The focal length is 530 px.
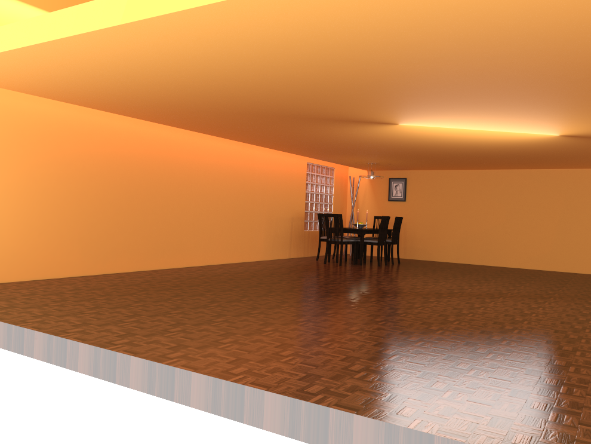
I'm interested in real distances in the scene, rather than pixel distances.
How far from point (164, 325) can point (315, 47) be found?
1975mm

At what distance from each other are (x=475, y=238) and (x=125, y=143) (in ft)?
20.9

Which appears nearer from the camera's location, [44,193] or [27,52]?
[27,52]

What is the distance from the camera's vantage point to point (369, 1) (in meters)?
2.35

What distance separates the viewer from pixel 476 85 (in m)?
3.70

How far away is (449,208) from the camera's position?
9.83 metres

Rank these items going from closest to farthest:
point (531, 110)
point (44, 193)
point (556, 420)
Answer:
1. point (556, 420)
2. point (531, 110)
3. point (44, 193)

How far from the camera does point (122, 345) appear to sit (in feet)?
9.54

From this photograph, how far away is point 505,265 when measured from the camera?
30.5ft

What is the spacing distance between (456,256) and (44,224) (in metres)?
7.09

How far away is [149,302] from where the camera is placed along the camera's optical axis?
429cm

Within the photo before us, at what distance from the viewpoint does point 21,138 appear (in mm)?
5058

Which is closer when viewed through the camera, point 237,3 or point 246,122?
point 237,3

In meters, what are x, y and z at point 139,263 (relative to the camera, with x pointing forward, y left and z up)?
(6.36, 1.87, -0.50)

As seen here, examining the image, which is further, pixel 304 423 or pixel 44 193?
pixel 44 193

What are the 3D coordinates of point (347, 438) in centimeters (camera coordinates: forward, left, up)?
(205, -20, -84)

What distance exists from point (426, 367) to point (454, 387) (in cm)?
32

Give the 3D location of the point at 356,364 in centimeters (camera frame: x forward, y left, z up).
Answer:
(273, -31, -73)

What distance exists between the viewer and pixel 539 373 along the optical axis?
2711 mm

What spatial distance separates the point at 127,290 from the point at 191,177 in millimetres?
2537

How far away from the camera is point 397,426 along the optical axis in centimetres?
194

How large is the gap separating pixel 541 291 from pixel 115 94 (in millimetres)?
4974

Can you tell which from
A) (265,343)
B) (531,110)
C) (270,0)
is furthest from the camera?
(531,110)
